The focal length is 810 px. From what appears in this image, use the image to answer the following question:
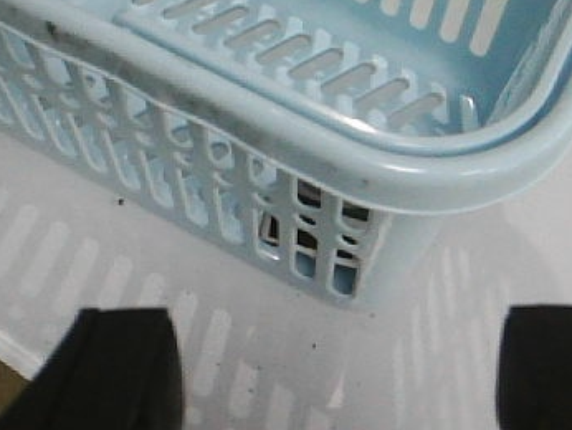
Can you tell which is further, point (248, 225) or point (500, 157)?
point (248, 225)

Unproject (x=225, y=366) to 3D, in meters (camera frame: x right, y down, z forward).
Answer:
(-0.028, 0.070, 0.389)

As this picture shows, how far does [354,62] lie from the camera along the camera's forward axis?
473mm

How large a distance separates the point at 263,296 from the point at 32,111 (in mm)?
141

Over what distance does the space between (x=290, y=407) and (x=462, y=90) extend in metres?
0.206

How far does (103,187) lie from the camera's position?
43.1 cm

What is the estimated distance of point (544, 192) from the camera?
443 millimetres

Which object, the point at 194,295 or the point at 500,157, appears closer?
the point at 500,157

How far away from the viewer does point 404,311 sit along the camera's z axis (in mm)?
406

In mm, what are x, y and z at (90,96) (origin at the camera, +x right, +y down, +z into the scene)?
(-79, -48, 331)

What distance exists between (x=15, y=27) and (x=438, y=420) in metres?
0.250

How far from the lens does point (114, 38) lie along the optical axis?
0.801 feet

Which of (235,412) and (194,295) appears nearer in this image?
(235,412)

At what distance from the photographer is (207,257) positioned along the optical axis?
41.6 cm

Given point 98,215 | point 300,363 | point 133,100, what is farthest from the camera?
point 98,215

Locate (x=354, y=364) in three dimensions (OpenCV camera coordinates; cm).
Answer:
(3.3, 7.0, 39.2)

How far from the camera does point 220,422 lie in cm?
37.7

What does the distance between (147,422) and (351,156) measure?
5.58 inches

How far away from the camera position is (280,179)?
0.303 metres

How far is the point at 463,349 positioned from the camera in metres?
0.398

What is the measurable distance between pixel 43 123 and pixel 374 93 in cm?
18.2

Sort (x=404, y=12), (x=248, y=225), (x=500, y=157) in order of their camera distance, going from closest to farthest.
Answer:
(x=500, y=157), (x=248, y=225), (x=404, y=12)

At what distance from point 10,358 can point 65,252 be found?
56 millimetres
